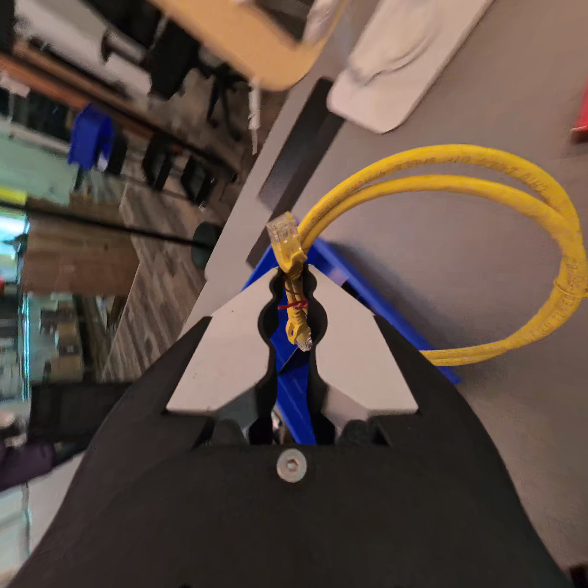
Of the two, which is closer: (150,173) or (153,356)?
(150,173)

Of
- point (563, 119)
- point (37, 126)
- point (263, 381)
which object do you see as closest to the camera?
point (263, 381)

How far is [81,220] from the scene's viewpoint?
1358mm

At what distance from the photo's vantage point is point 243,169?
68.96 inches

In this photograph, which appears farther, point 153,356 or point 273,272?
point 153,356

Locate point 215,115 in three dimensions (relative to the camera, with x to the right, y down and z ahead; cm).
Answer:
(-64.9, -146.9, 203.1)

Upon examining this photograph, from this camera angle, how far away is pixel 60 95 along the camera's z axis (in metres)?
1.74

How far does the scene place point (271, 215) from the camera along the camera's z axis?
0.54 metres

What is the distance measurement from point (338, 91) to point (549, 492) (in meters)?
0.61

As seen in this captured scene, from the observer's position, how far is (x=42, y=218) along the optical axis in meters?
2.68

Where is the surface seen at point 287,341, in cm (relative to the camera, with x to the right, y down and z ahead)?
(-1.2, 8.1, 42.6)

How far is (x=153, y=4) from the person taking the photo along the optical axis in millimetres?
1394

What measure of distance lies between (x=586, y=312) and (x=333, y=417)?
1.054 feet

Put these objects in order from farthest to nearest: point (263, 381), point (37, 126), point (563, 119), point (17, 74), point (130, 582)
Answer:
1. point (37, 126)
2. point (17, 74)
3. point (563, 119)
4. point (263, 381)
5. point (130, 582)

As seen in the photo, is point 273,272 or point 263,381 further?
point 273,272

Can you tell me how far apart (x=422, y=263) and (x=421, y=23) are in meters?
0.33

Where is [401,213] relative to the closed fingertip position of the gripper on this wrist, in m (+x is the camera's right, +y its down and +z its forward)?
(0.156, -0.101, 0.207)

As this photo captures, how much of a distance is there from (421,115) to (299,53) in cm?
18.8

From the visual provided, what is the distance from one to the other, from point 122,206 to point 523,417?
4589 millimetres

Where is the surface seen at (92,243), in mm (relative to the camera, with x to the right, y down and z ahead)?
(-2285, -568, 2799)

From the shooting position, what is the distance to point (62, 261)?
251.2 cm

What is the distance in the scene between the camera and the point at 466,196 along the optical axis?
12.11 inches

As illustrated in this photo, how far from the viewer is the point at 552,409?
252 mm

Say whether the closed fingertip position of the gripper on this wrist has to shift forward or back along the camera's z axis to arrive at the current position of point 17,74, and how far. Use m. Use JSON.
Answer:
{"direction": "forward", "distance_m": 1.436}

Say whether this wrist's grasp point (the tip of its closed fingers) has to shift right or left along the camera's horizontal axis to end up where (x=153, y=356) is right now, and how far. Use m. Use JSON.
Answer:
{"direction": "left", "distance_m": 1.518}

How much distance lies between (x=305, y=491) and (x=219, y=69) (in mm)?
2238

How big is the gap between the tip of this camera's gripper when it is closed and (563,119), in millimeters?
341
